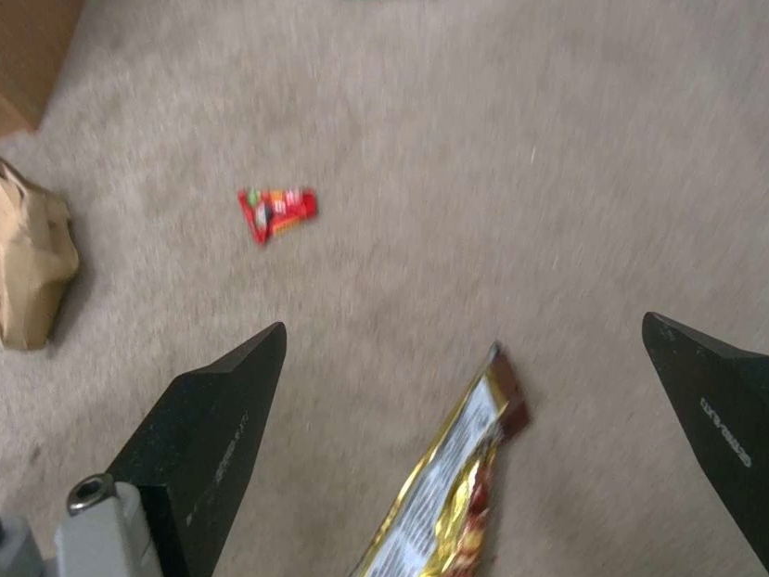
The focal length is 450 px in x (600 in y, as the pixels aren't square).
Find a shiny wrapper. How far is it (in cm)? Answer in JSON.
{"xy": [436, 521], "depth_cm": 29.0}
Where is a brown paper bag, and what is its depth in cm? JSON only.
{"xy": [23, 256], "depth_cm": 42.9}
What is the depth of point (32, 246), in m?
0.434
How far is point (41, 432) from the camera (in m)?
0.409
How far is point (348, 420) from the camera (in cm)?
34.1
